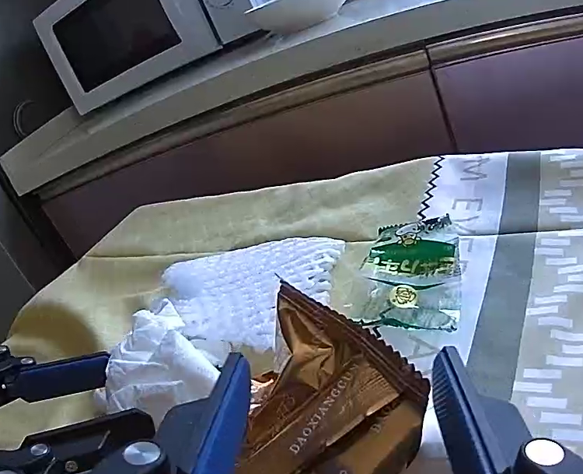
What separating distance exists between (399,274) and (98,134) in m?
0.616

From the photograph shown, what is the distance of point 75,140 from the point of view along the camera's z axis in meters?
0.736

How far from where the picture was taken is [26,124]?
86.3 cm

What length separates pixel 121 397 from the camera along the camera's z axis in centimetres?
18.6

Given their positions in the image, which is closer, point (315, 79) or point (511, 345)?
point (511, 345)

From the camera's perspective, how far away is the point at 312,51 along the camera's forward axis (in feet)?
1.817

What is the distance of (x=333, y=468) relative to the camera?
0.120 m

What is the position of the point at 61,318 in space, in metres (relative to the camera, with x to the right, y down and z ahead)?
(-0.193, 0.066, 0.364)

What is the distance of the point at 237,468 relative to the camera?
0.131 m

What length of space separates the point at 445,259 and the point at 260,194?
0.234 metres

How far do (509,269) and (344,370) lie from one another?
13.3cm

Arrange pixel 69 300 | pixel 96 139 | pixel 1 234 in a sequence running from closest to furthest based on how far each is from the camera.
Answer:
pixel 69 300 < pixel 96 139 < pixel 1 234

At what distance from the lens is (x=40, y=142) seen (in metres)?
0.861

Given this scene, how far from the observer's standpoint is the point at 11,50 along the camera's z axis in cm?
84.0

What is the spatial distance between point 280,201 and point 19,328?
0.282 meters

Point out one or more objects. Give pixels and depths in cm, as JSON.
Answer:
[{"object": "green wrapper", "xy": [412, 275], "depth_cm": 22.7}, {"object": "microwave", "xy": [132, 26], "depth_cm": 79.5}, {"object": "tilted copper wrapper", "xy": [326, 454], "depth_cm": 12.2}]

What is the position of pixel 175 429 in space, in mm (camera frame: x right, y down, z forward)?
(-25, 39, 91)

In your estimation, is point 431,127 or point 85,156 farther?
point 85,156
